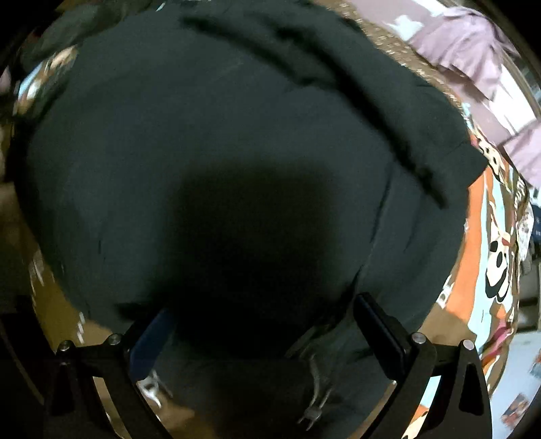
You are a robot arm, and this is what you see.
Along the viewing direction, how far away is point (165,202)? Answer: 4.6 inches.
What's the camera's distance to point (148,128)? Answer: 4.6 inches.
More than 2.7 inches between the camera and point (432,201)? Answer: Yes.
